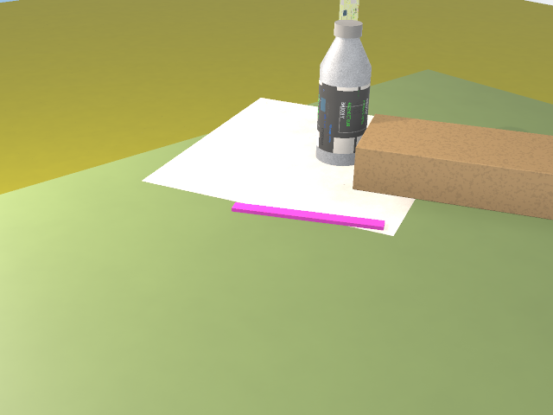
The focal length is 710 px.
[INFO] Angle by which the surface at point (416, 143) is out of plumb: 90 deg
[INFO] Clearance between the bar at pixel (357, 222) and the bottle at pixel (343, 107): 12.4 cm
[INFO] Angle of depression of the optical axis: 27 deg
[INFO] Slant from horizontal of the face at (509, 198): 90 deg
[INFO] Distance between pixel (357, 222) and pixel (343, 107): 15.5 cm
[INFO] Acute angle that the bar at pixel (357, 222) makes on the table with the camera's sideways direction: 13 deg
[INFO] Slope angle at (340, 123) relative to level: 90 deg
